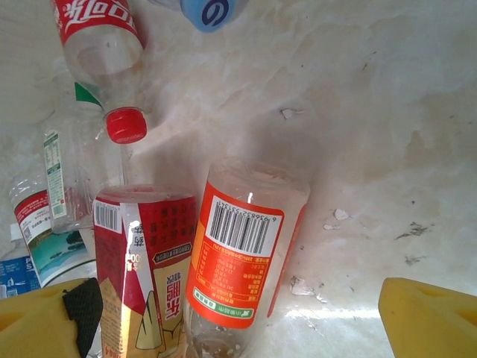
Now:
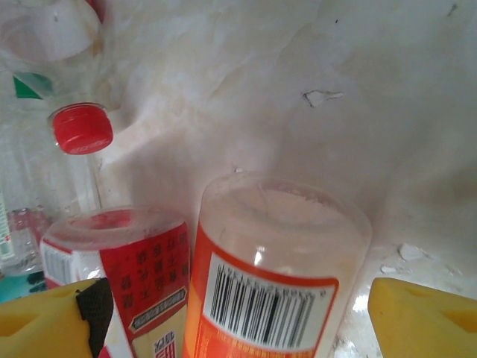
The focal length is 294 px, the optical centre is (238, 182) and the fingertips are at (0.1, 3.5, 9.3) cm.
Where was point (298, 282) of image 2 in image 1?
[260, 210]
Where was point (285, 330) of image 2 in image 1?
[252, 240]
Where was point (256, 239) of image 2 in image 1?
[239, 186]
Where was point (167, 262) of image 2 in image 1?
[180, 221]
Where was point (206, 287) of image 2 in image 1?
[208, 217]
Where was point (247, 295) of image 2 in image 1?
[232, 218]
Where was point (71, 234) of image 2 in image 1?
[118, 193]
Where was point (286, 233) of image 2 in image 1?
[257, 185]
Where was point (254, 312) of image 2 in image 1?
[235, 228]
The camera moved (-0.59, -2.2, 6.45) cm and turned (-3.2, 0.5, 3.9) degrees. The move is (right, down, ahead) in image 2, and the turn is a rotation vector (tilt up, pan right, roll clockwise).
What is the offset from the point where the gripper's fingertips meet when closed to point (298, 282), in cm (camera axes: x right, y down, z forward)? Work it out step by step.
Same point in image 1: (260, 210)
Lens distortion: small
With the camera's turn undone = (260, 210) rotated by (3.2, -0.5, -3.9) degrees = (259, 192)
Parallax in y = 192 − 282 = -90 px
Pixels from centre = 192 − 182 = 10 px
Depth = (focal length × move down − pixels from centre × move ahead) / parallax = (294 × (-2.2) − 10 × 6.45) / (-90) = (-646.8 − 64.5) / (-90) = -711.3 / (-90) = 7.9 cm
Right of the camera = (x − centre x) × depth / focal length = (298 − 238) × 7.9 / 294 = 1.6 cm
Down from the camera = (y − centre y) × depth / focal length = (282 − 182) × 7.9 / 294 = 2.7 cm
Offset = (right, down, depth) − fingertips = (1.6, 2.7, 7.9) − (0.1, 3.5, 9.3) = (1.5, -0.8, -1.4) cm
Between the fingers? maybe
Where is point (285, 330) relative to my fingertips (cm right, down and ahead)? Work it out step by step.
Same point in image 1: (252, 240)
Lens distortion: small
With the camera's turn undone = (252, 240) rotated by (3.2, -0.5, -3.9) degrees = (253, 222)
Parallax in y = 222 − 330 = -108 px
Pixels from centre = 222 − 182 = 40 px
Depth = (focal length × move down − pixels from centre × move ahead) / parallax = (294 × (-2.2) − 40 × 6.45) / (-108) = (-646.8 − 258) / (-108) = -904.8 / (-108) = 8.4 cm
Right of the camera = (x − centre x) × depth / focal length = (285 − 238) × 8.4 / 294 = 1.3 cm
Down from the camera = (y − centre y) × depth / focal length = (330 − 182) × 8.4 / 294 = 4.2 cm
Offset = (right, down, depth) − fingertips = (1.3, 4.2, 8.4) − (0.1, 3.5, 9.3) = (1.2, 0.7, -0.9) cm
Between the fingers? yes
